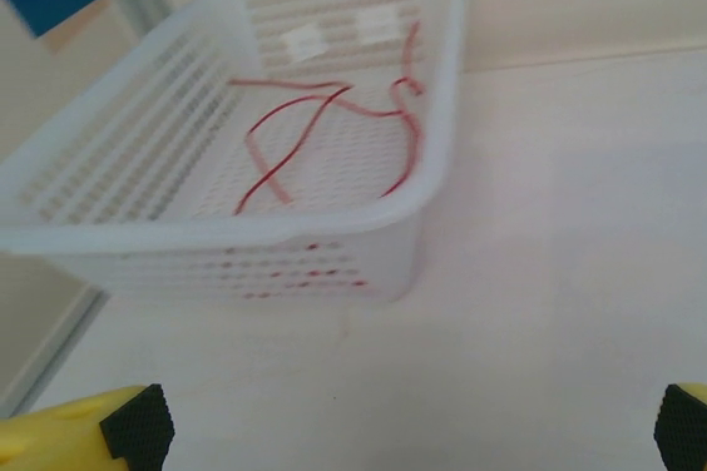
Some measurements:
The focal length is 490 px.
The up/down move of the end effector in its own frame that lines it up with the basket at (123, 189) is 0.055 m down.
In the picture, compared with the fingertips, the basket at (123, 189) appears higher.
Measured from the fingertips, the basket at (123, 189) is 0.327 m away.
